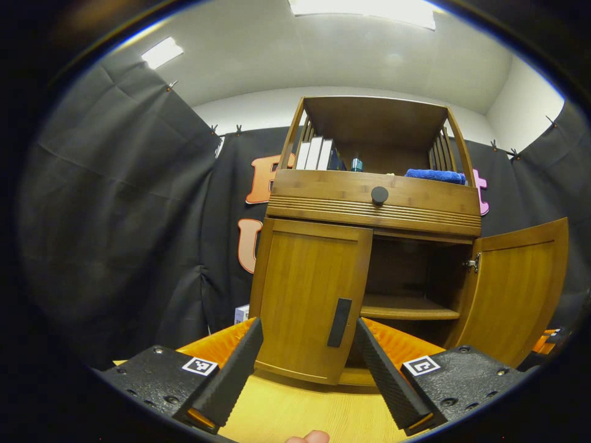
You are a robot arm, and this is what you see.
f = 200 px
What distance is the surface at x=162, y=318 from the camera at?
The photo places the surface at x=162, y=318 at a depth of 75.2 cm.
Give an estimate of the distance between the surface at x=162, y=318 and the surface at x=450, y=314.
The vector from the surface at x=162, y=318 to the surface at x=450, y=314 has a length of 123.0 cm.
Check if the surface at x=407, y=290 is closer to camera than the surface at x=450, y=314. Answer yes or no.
no
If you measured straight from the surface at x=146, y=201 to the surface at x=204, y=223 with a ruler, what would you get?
A string stretched from the surface at x=146, y=201 to the surface at x=204, y=223 would measure 40.4 cm.
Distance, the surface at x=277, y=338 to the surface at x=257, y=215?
The estimated distance from the surface at x=257, y=215 to the surface at x=277, y=338 is 71.2 cm.
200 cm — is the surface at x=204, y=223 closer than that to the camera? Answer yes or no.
yes
